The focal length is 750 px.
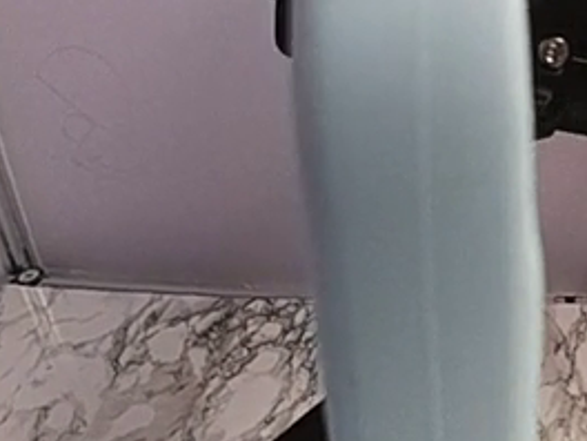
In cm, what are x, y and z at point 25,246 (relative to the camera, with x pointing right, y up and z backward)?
(-33.7, -3.3, -90.6)

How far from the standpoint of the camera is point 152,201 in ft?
2.692

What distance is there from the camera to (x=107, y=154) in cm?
80.9

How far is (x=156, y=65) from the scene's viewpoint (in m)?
0.739

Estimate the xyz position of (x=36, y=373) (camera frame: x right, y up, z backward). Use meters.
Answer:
(-0.248, -0.144, -0.685)

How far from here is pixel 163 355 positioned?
0.680 meters

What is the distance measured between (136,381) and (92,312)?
13.2cm

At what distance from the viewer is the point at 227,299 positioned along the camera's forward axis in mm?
741

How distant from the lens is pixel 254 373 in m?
0.638

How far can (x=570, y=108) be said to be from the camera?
0.171 meters

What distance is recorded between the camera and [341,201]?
38 mm

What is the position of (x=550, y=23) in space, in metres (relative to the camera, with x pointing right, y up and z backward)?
(0.056, 0.044, -0.156)

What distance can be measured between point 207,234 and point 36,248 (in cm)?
25.0

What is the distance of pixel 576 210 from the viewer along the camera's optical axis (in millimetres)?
688

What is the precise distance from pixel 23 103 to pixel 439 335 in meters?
0.844

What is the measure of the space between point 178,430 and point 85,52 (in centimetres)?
39.9

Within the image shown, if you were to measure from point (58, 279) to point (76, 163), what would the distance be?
137 mm

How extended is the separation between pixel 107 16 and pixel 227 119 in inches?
6.39
